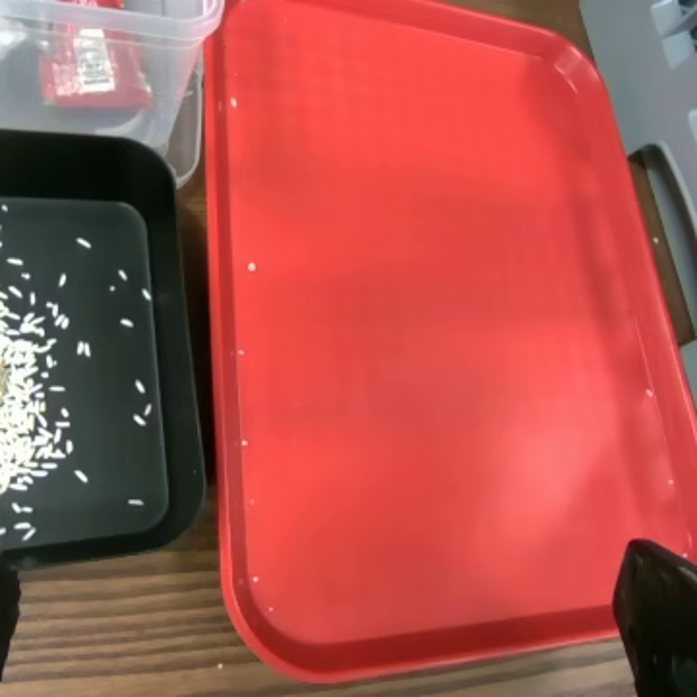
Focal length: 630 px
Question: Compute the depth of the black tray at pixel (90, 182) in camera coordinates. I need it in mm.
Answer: Around 307 mm.

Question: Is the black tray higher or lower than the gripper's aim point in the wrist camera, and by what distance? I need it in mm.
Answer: 11 mm up.

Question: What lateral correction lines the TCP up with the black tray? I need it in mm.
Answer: 111 mm to the left.

